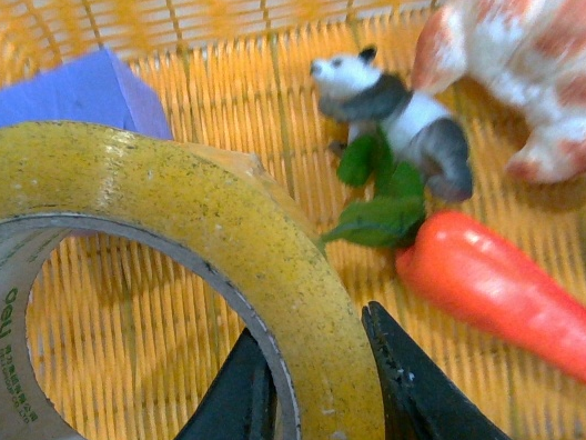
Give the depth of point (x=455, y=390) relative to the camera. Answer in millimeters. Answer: 72 mm
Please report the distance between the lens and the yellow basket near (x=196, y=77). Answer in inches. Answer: 9.0 in
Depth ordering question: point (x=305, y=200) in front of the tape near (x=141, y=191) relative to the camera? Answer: Nope
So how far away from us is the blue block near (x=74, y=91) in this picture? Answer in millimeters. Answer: 163 mm
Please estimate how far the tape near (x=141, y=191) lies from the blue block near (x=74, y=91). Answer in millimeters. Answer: 121 mm
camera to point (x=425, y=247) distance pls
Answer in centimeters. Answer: 17.8 cm
